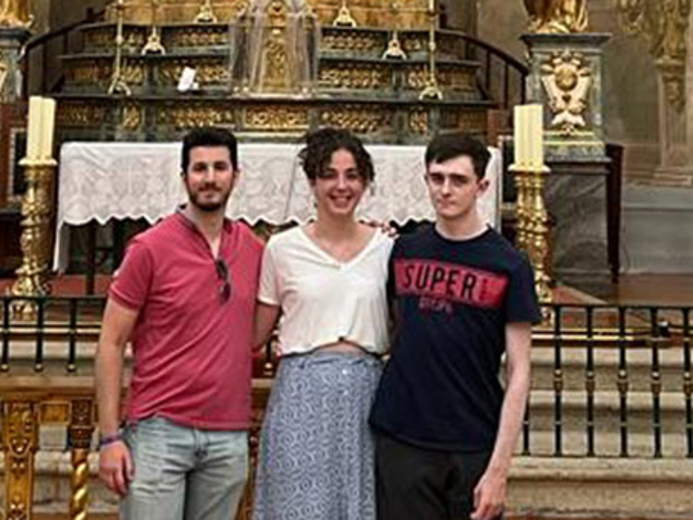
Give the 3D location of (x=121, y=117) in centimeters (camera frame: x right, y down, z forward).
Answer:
(-203, -129, 932)

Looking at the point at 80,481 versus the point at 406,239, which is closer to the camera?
the point at 406,239

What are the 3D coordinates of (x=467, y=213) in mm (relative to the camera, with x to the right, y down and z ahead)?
(288, -112, 2498)

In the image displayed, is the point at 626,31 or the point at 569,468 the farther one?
the point at 626,31

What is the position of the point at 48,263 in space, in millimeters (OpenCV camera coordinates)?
(-2028, 26, 7006)

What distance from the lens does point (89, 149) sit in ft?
22.8

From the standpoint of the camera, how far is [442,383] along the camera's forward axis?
2.43 m

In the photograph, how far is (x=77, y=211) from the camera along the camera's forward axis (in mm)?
6848

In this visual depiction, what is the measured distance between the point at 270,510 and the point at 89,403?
1.11m

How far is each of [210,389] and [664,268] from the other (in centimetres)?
925

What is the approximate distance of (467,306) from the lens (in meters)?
2.46

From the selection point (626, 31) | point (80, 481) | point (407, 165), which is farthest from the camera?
point (626, 31)

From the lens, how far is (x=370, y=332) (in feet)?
8.26

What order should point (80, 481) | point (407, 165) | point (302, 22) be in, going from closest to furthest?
point (80, 481), point (407, 165), point (302, 22)

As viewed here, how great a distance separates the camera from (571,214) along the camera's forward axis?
820 cm

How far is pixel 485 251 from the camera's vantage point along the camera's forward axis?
2485 mm

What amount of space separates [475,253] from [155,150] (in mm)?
4836

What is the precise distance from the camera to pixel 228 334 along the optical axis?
8.35 feet

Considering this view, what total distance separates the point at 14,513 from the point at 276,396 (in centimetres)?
137

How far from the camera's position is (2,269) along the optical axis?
8040 mm

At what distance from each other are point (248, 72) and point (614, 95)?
4.49 metres

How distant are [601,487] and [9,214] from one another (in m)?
5.10

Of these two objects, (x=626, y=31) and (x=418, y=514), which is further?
(x=626, y=31)
